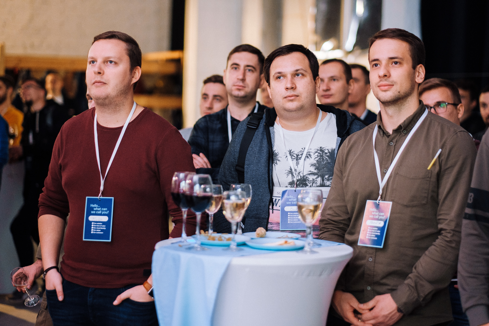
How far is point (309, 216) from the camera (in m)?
3.419
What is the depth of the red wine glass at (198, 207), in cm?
346.9
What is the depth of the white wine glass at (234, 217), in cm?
347.4
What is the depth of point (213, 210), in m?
3.637
